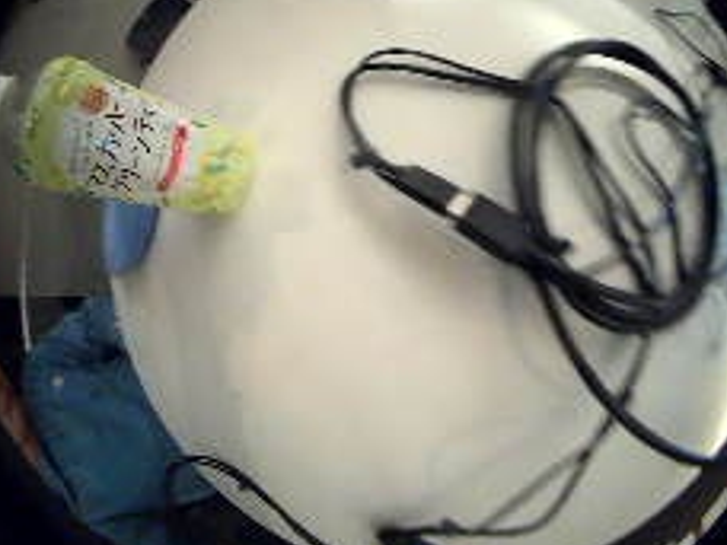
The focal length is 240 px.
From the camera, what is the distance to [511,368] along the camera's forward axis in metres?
0.109

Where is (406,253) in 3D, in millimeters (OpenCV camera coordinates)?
(23, -10, 128)

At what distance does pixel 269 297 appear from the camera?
0.535ft

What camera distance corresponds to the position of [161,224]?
0.217 m

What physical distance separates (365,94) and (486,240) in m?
0.123

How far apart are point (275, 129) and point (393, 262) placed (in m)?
0.137

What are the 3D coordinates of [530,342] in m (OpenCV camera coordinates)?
(0.085, 0.038, 0.105)

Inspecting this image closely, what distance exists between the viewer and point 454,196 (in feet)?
0.314

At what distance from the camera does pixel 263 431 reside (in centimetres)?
17.5

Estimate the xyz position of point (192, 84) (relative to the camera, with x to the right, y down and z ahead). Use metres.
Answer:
(-0.235, -0.241, 0.216)

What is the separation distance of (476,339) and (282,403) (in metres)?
0.142

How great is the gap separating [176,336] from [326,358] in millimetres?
191

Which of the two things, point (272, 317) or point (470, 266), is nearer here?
point (470, 266)

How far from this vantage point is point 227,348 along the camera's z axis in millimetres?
183

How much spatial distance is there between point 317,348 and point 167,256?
20.4 centimetres

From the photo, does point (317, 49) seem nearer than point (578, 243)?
No

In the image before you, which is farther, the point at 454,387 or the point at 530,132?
the point at 454,387

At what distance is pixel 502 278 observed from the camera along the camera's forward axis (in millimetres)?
111

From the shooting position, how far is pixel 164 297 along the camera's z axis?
0.224m

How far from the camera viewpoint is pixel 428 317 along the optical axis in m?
0.125

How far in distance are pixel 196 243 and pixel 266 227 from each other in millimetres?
92
